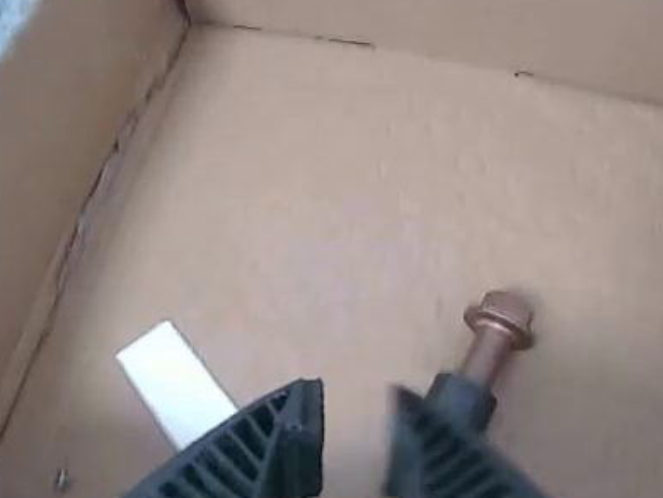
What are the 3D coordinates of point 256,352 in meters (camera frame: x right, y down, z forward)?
(-0.022, 0.030, 0.223)

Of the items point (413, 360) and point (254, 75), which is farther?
point (254, 75)

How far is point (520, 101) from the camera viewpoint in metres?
0.26

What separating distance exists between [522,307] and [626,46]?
9.3 centimetres

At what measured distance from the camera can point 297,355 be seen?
0.22 metres

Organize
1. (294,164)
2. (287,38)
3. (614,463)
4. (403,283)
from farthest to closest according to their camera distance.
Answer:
(287,38)
(294,164)
(403,283)
(614,463)

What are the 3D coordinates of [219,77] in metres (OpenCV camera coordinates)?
(-0.038, -0.058, 0.268)

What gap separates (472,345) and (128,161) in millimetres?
125

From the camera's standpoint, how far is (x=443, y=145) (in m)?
0.25

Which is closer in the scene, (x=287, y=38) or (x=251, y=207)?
(x=251, y=207)

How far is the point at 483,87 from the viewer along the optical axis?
26.3 cm

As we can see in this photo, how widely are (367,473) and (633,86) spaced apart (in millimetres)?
152

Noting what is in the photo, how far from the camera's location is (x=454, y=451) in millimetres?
111

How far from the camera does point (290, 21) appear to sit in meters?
0.27

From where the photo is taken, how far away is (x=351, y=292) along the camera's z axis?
0.23 metres

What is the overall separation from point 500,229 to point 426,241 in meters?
0.02

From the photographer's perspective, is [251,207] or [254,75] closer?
[251,207]

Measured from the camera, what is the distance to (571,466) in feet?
0.67

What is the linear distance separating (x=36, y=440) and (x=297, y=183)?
106mm

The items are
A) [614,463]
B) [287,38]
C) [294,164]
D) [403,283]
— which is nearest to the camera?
[614,463]

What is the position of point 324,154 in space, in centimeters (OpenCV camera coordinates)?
(-0.2, -3.1, 25.3)

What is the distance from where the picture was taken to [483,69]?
0.868 feet

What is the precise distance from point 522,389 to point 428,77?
11.3cm
